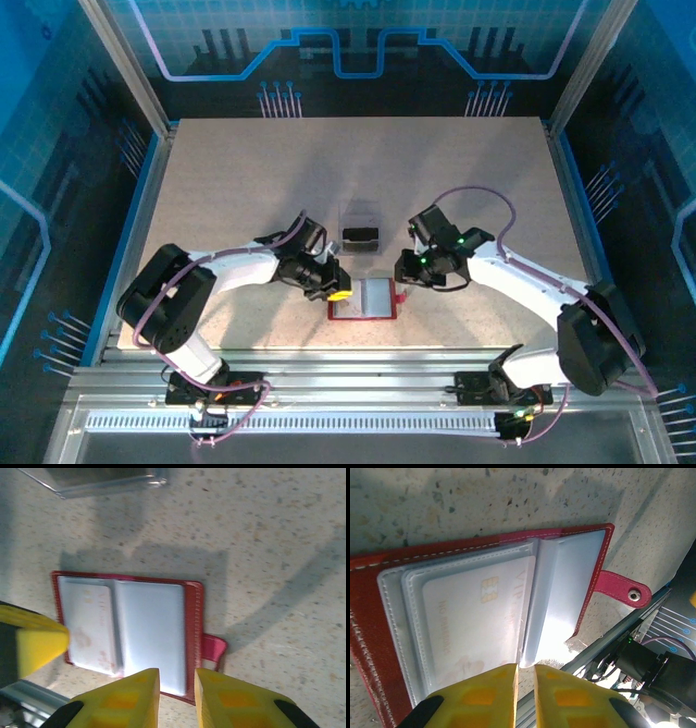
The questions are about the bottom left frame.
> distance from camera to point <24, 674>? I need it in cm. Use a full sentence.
The distance from the camera to point <24, 674> is 14.4cm.
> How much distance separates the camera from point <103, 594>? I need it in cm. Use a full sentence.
From the viewpoint of this photo, point <103, 594> is 18.4cm away.
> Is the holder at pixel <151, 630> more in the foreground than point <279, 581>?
No.
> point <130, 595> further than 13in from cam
No.
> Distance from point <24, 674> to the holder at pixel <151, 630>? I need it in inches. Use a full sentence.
In the real scene, the holder at pixel <151, 630> and point <24, 674> are separated by 3.6in, point to point.
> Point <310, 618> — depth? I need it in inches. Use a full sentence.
From the lens, point <310, 618> is about 5.1in away.
